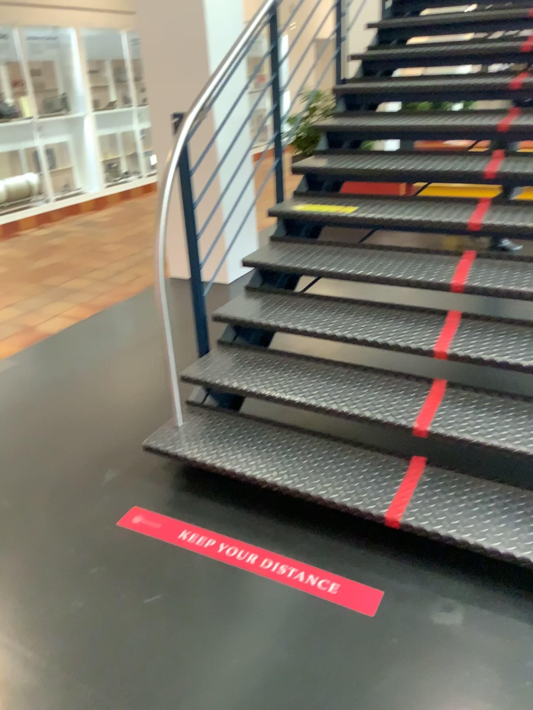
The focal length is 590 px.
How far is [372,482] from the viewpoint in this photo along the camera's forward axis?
2031 millimetres

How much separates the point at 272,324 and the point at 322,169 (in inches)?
40.7

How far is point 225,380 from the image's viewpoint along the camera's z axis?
2.35m

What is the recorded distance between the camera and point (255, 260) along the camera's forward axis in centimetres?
282

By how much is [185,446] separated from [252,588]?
67cm

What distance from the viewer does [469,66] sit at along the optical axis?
11.0 ft

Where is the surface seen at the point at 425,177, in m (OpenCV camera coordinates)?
(0.80, -0.86, 2.96)

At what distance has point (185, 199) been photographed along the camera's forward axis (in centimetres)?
221

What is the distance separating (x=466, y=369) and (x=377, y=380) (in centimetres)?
37

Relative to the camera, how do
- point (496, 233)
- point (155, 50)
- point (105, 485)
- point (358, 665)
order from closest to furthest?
point (358, 665) < point (105, 485) < point (496, 233) < point (155, 50)

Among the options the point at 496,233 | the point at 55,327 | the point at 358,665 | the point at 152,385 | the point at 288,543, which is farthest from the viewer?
the point at 55,327

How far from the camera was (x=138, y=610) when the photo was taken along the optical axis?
1.79 metres

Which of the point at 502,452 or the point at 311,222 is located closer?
the point at 502,452

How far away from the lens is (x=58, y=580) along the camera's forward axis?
192 centimetres

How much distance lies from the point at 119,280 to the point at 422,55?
2705mm

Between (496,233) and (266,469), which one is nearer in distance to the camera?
(266,469)

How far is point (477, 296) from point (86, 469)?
1770 millimetres

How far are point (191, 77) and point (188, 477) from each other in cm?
313

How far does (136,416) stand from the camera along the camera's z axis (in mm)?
2840

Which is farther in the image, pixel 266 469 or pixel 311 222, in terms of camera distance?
pixel 311 222

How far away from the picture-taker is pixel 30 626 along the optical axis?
69.5 inches

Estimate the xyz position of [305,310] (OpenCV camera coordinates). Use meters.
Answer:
(0.18, -0.16, 2.58)

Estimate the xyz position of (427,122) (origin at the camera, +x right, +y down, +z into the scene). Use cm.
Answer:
(86, -120, 313)
